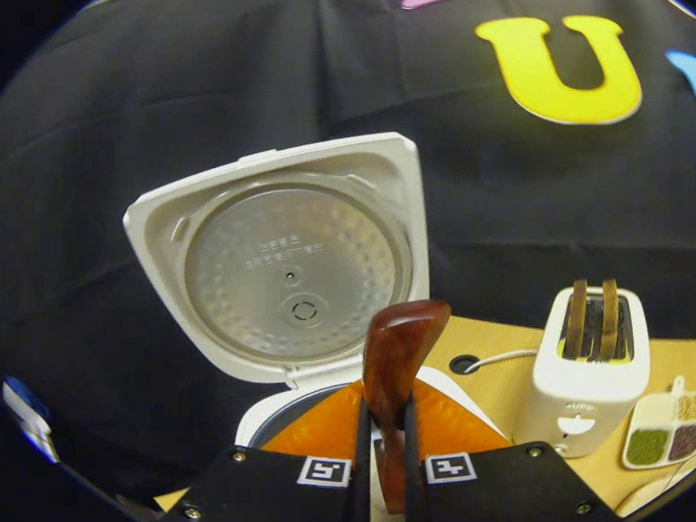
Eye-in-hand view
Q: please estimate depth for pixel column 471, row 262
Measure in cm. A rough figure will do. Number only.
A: 62
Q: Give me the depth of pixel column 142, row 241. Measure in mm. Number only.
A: 169
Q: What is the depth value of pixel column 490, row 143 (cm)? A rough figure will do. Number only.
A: 49
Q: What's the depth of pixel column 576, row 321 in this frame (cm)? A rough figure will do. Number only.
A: 22
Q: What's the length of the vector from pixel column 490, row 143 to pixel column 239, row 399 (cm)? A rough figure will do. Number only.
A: 113
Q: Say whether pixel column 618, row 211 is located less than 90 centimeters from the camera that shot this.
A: yes
